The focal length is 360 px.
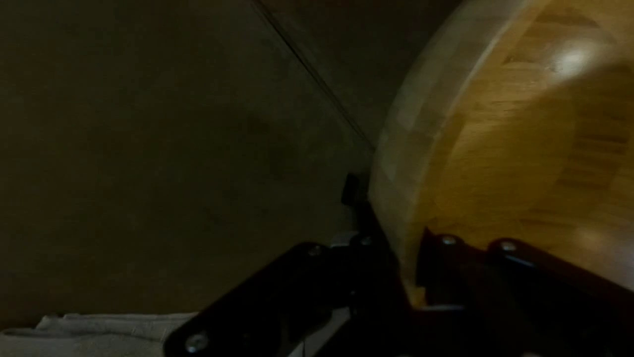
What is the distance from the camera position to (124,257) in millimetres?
399

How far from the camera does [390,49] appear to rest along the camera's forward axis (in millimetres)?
407

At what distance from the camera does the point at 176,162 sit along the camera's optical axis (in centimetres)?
37.9

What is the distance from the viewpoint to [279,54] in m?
0.372

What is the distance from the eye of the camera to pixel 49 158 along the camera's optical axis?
335mm

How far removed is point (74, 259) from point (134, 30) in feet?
0.787

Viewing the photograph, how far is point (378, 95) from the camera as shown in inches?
16.92

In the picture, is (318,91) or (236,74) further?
(318,91)

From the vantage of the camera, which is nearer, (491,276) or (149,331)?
(491,276)

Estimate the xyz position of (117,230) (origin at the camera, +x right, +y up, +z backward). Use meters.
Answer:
(-0.210, -0.055, -0.384)

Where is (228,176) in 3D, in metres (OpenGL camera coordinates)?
(-0.099, 0.002, -0.408)

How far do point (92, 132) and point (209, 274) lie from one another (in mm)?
211

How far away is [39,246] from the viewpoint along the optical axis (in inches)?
14.19

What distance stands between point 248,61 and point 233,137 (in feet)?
0.264

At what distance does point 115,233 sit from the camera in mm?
384

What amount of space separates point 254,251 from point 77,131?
0.235m

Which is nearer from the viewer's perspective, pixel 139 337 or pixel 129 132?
pixel 129 132
